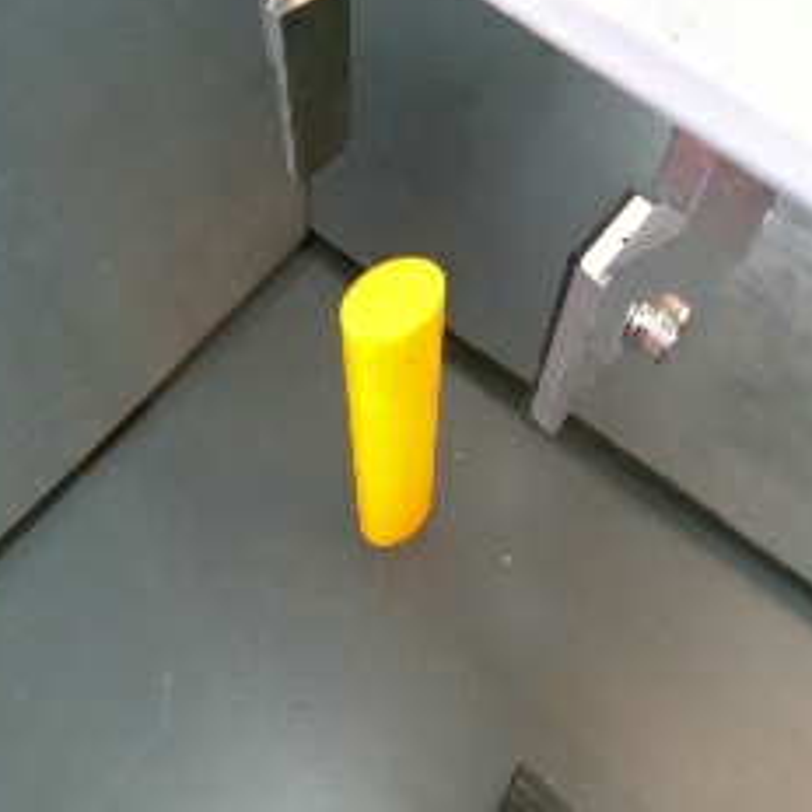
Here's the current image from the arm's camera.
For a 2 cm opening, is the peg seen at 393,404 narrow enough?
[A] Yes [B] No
B
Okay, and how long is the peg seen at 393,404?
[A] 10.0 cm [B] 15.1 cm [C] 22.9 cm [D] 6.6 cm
A
